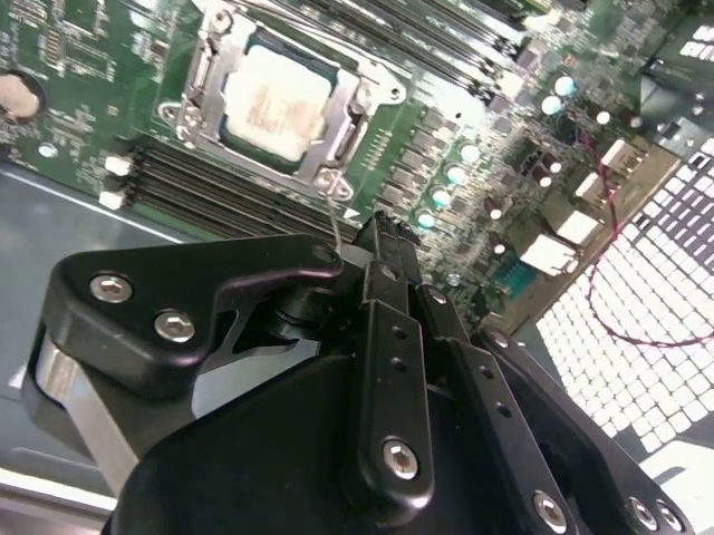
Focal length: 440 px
Question: How far away does the spot at (456, 195) sit from the point where this was shot (centimeters)? Digits only.
Answer: 23

Question: Which one is more distant from the lens: the spot at (565, 447) or the spot at (695, 235)?
Answer: spot at (695, 235)

Question: depth of the spot at (602, 305)
Answer in centimeters. Digits only.
Answer: 19

Question: What's the camera depth reading for the spot at (51, 156) (centimeters)? Digits only.
Answer: 23

Question: What is the depth value of the spot at (522, 497) (centimeters)? Digits only.
Answer: 6

